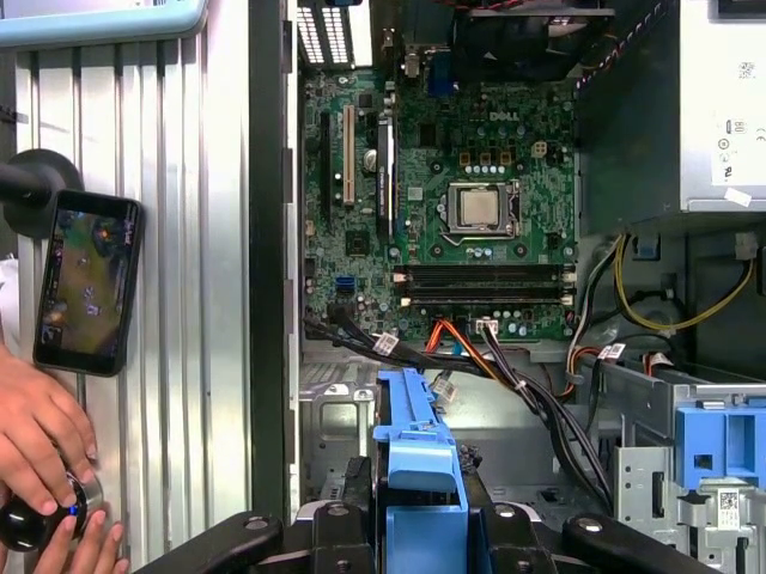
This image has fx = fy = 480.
Prompt: Can you confirm whether the phone is narrower than 10 cm? Reply YES or NO.
Response: YES

Prompt: In relation to the phone, is the motherboard at pixel (439, 214) right or left in the image?
Response: right

